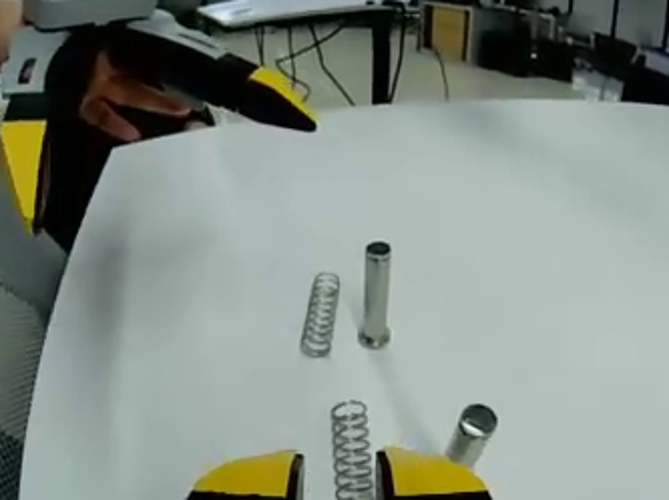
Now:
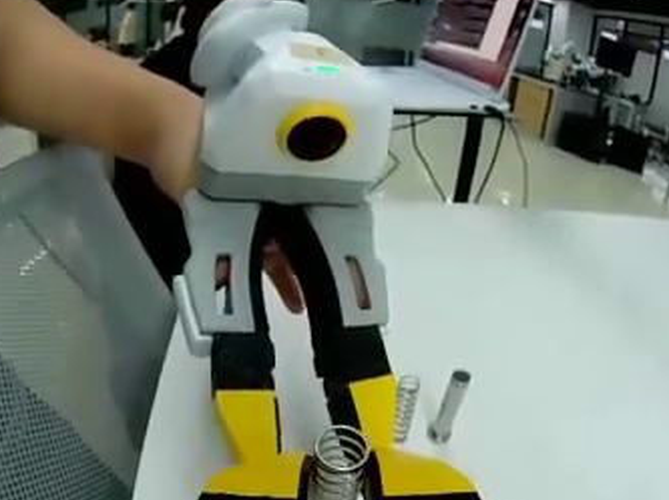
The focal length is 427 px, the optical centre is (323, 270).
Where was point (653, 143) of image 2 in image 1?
[579, 52]
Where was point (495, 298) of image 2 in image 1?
[424, 184]
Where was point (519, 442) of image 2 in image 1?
[481, 330]
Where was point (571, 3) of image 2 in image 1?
out of view
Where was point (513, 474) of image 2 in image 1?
[481, 369]
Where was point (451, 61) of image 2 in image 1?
out of view
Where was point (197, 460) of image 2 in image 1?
[89, 418]
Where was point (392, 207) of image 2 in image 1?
hidden
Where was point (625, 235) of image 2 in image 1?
[562, 117]
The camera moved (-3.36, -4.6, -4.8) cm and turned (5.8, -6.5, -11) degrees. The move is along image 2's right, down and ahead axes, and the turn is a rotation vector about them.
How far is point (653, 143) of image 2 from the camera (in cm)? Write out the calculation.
In image 1: (579, 52)
Lens distortion: too large to triangulate
Depth ≈ 367.6 cm
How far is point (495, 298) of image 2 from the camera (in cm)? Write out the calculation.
In image 1: (424, 184)
Lens distortion: too large to triangulate
Depth ≈ 40.8 cm
